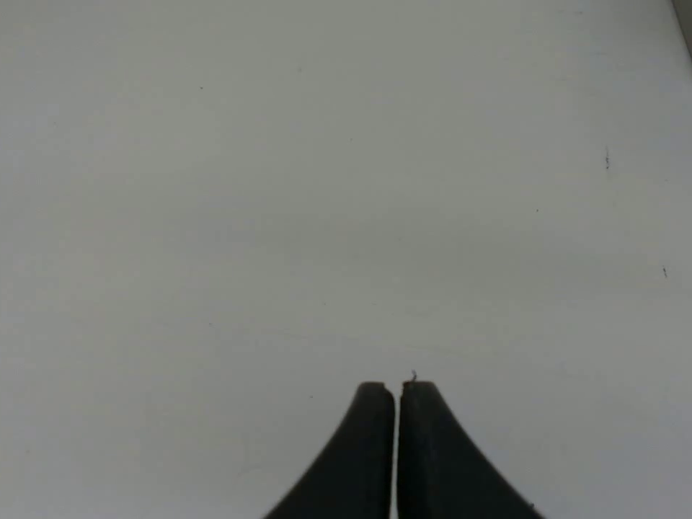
estimated depth of the surface at (395, 174) ... 302 mm
depth of the surface at (423, 343) ... 247 mm
depth of the surface at (455, 240) ... 280 mm
the surface at (443, 317) z distance from camera ... 255 mm
distance camera to the surface at (542, 315) ... 258 mm
spatial distance the surface at (231, 212) to the surface at (443, 317) ... 101 mm
